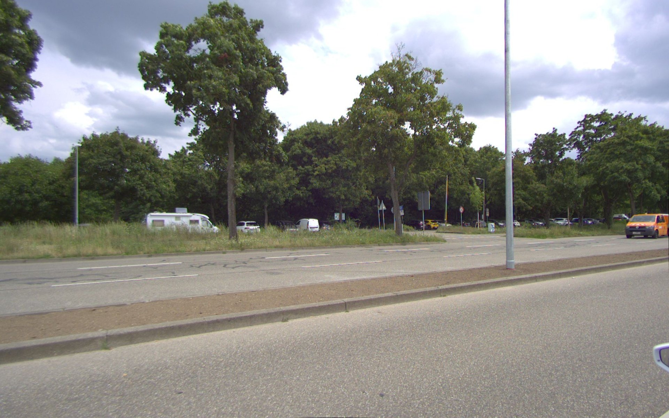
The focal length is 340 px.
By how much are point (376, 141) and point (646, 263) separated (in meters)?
15.0

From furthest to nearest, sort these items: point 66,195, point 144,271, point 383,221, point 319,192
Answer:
point 383,221 → point 319,192 → point 66,195 → point 144,271

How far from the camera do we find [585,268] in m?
8.93

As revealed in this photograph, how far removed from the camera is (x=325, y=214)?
4905 centimetres

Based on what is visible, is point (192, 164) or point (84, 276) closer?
point (84, 276)

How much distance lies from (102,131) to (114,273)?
26912 mm

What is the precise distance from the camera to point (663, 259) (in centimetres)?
1123

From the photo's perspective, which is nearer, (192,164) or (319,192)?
(192,164)

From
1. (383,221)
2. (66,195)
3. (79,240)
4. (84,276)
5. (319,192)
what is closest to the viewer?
(84,276)

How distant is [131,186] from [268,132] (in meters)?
18.0

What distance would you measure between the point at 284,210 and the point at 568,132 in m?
37.4

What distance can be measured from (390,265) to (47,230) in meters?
19.7

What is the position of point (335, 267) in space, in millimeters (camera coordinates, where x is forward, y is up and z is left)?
(9343, -1471, 35)

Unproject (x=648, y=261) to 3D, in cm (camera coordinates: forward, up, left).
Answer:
(1057, -149, -959)

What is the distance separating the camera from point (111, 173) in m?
29.3

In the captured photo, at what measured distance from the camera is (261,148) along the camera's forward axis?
2106 cm

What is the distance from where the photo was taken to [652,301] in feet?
19.1

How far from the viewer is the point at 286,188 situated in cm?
3798

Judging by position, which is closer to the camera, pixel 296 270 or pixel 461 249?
pixel 296 270

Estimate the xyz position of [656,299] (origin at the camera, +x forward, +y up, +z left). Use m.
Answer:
(6.03, -1.48, -5.61)

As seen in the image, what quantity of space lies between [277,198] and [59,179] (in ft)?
63.7

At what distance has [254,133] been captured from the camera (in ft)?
65.3

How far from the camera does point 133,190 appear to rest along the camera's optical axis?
36631 mm
